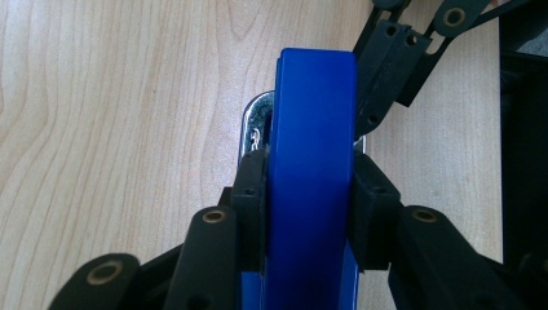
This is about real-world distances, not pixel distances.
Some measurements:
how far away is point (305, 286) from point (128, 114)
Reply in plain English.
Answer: From point (128, 114) to point (305, 286) it is 11.9 cm.
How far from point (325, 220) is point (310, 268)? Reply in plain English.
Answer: The segment joining point (310, 268) and point (325, 220) has a length of 1.4 cm.
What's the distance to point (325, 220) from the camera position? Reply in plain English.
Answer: Along the camera's viewing axis, point (325, 220) is 7.5 cm out.
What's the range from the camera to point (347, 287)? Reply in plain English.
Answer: Relative to the camera, point (347, 287) sits at a depth of 8.6 cm.
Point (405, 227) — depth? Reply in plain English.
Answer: Point (405, 227) lies at roughly 6.3 cm from the camera.
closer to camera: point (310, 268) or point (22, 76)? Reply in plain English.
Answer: From the camera's viewpoint, the closer of point (310, 268) and point (22, 76) is point (310, 268).
